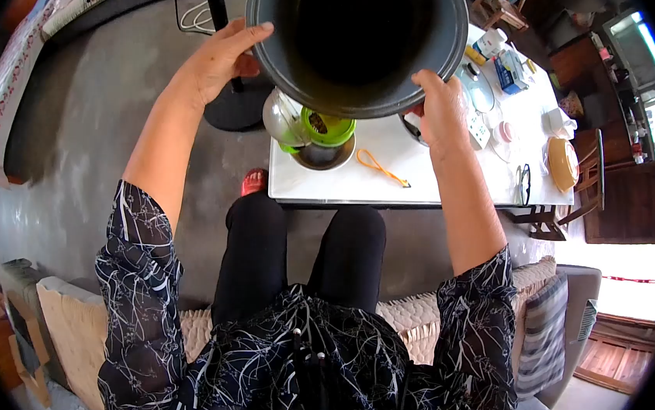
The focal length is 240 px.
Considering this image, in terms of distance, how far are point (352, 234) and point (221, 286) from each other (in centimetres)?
28.7

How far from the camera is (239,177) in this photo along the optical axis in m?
0.878

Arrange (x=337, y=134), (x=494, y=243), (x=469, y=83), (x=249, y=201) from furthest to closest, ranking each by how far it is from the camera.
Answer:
(x=469, y=83) > (x=249, y=201) > (x=337, y=134) > (x=494, y=243)

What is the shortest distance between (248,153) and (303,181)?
1.663 ft

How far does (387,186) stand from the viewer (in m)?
0.497

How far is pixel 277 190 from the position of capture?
1.512ft

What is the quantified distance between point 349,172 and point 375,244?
6.16 inches

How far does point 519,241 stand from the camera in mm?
1141

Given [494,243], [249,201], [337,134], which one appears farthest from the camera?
[249,201]

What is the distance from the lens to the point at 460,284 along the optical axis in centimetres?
28.2

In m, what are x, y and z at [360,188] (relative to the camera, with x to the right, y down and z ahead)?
(0.069, -0.033, 0.487)

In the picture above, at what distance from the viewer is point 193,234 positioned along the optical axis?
2.829 ft

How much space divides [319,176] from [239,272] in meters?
0.250

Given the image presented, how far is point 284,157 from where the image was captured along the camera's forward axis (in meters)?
0.466

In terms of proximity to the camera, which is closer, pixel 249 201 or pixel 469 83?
pixel 249 201

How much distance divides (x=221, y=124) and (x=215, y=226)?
41.1 cm

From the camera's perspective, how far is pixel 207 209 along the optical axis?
864 millimetres

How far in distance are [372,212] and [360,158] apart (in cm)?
11.5

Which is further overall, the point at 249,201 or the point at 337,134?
the point at 249,201

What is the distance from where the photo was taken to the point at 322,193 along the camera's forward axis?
477 mm

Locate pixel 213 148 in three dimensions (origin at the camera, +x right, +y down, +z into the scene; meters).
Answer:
(-0.456, -0.225, 0.864)

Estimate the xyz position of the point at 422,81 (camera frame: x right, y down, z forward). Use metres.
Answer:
(0.107, -0.137, 0.226)
